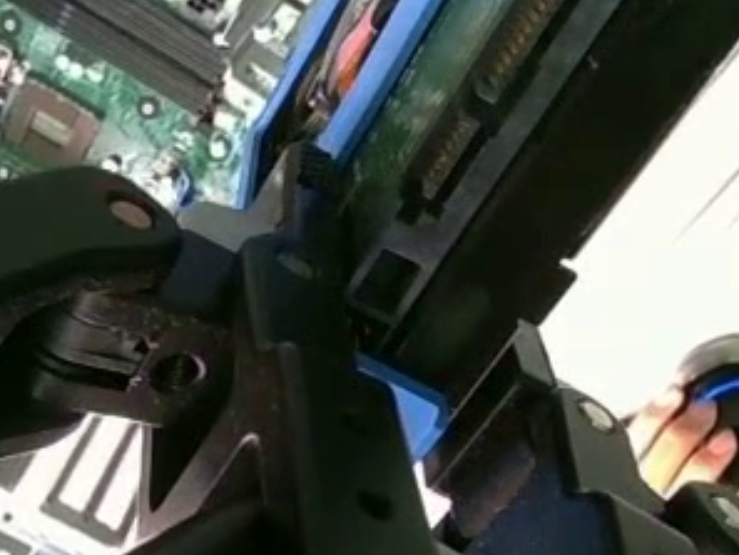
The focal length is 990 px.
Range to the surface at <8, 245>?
Close to 9.4 centimeters.
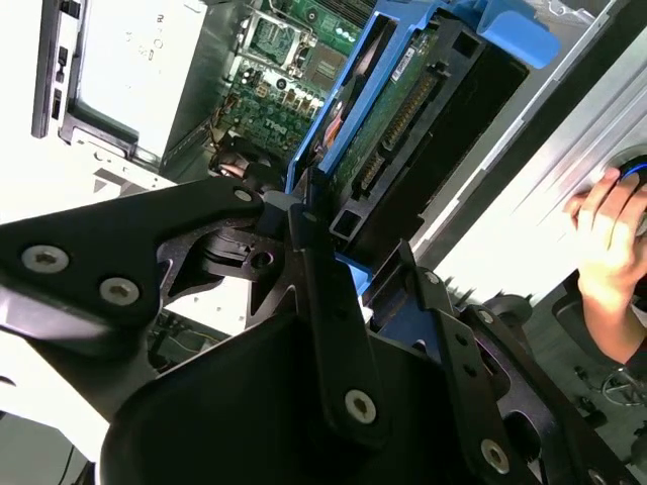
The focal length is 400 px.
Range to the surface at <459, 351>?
Close to 9.3 centimeters.
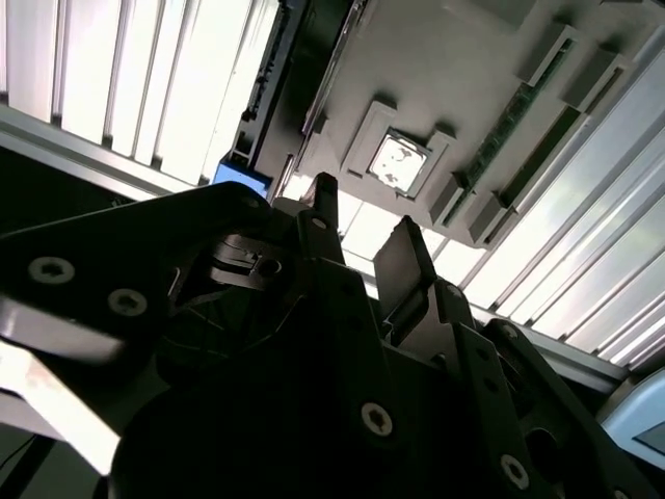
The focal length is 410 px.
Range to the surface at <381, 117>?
Close to 27.9 centimeters.
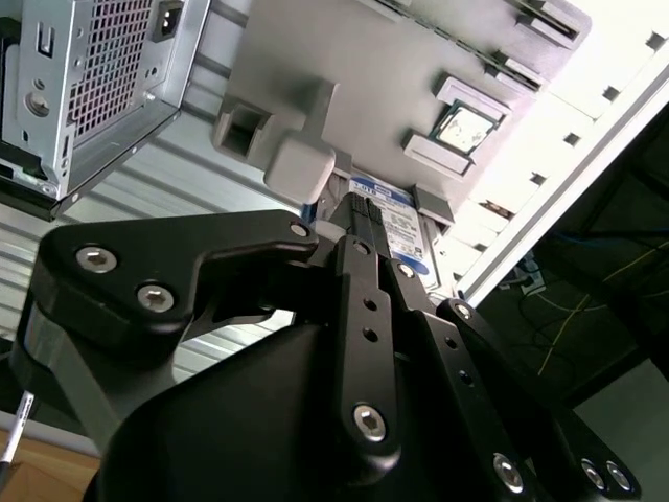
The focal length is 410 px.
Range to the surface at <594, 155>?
Close to 33.5 centimeters.
